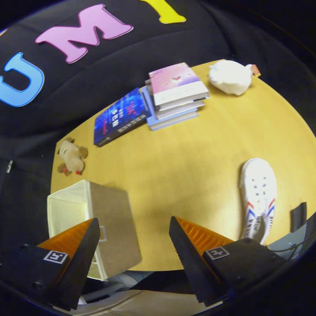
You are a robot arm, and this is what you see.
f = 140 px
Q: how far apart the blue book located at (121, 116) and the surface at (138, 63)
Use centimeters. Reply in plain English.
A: Roughly 34.2 cm.
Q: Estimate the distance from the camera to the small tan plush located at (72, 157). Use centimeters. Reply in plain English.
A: The small tan plush located at (72, 157) sits about 52.9 cm away.
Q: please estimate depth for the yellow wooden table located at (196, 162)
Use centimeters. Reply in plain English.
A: Estimated at 37.1 cm.
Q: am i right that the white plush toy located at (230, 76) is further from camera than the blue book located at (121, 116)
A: nope
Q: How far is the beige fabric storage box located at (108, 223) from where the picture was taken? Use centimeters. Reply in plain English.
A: 26.7 cm or so.
